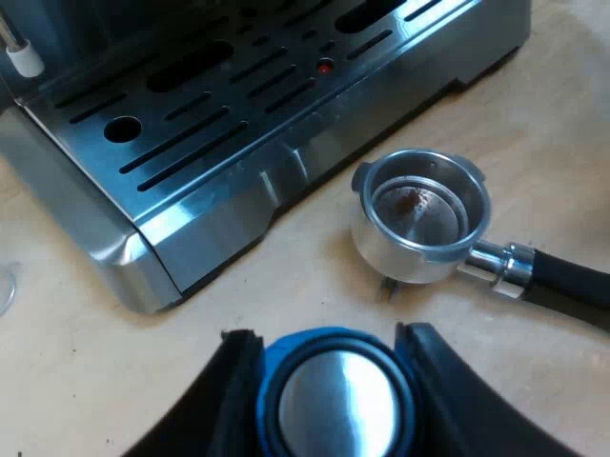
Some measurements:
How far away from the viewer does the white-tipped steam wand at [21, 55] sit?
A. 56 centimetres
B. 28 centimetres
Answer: B.
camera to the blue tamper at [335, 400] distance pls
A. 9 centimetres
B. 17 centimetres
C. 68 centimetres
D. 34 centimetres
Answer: A.
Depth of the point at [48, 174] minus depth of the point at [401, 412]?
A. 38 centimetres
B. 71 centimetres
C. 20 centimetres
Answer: C.
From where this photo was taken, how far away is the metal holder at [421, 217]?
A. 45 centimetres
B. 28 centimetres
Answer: B.
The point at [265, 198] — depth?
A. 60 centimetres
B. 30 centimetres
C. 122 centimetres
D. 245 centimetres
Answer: B.
